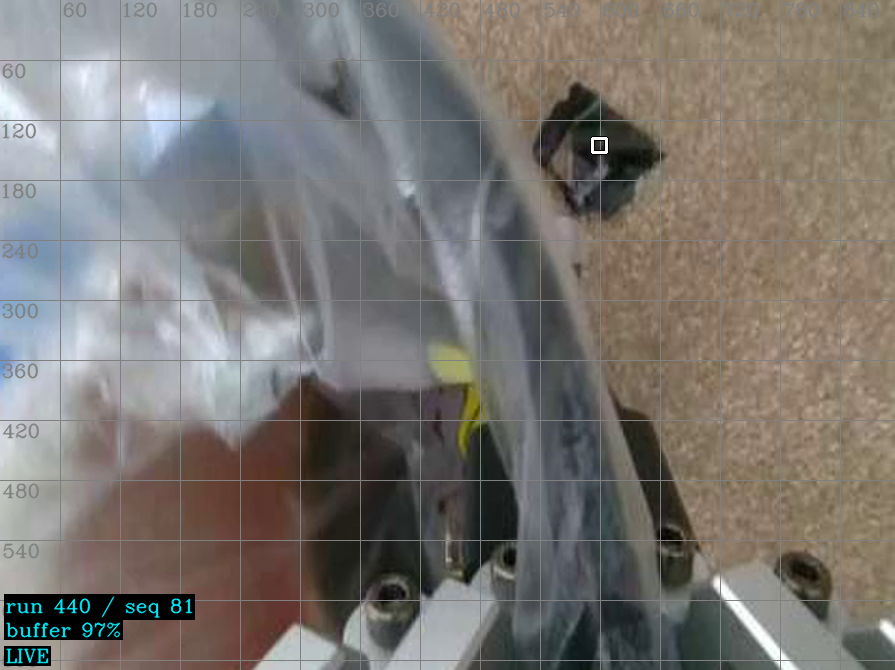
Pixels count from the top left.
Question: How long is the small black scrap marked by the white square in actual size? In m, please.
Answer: 0.063

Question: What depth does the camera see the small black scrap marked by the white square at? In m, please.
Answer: 0.335

